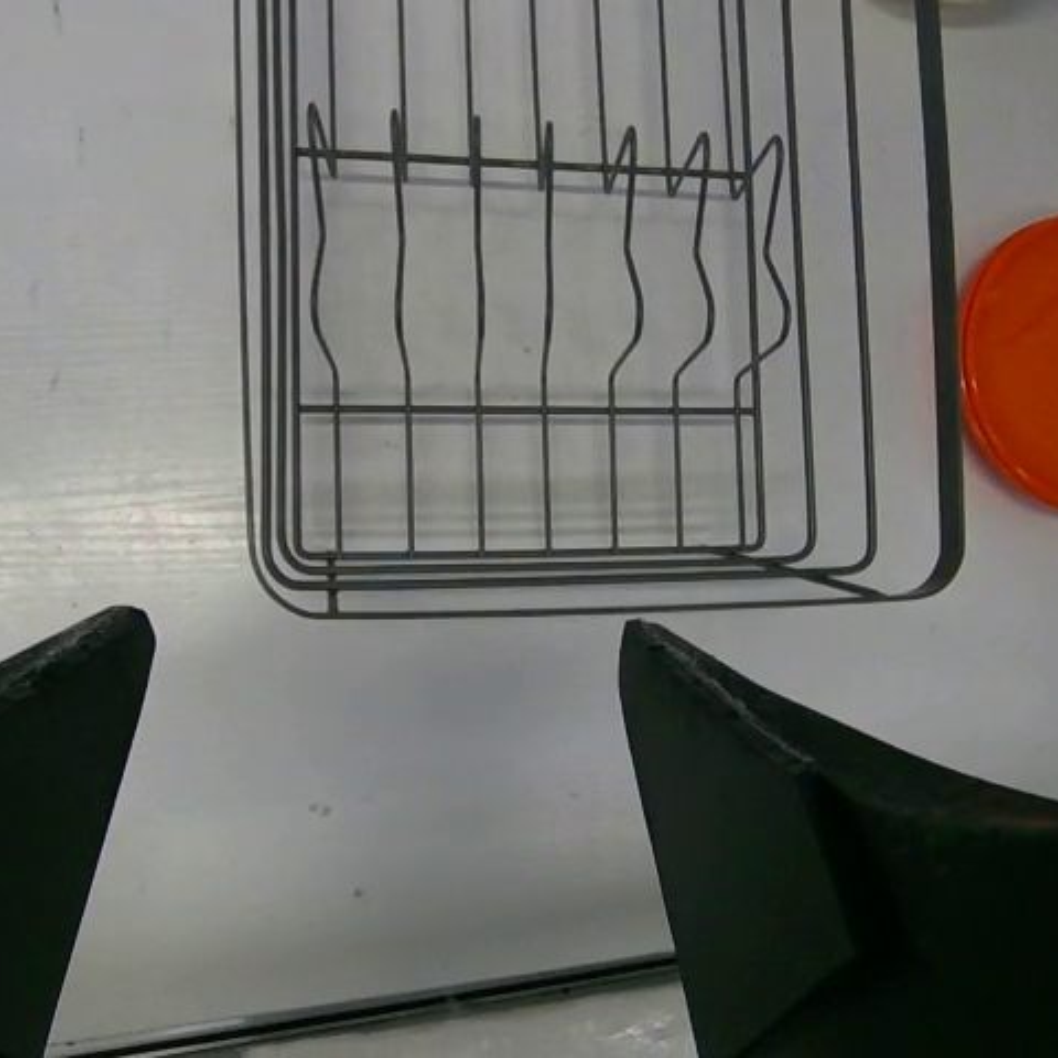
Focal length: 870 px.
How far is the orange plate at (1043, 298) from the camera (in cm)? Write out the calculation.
Actual size: about 13.7 cm
Edge pixels: (1040, 223), (1040, 499)
Apparent size = 499 - 223 = 276 px
Depth = focal length * actual size / apparent size = 870 * 13.7 / 276 = 43.2 cm
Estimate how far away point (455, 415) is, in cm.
38.6
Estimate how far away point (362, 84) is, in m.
0.384
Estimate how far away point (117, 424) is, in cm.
35.9
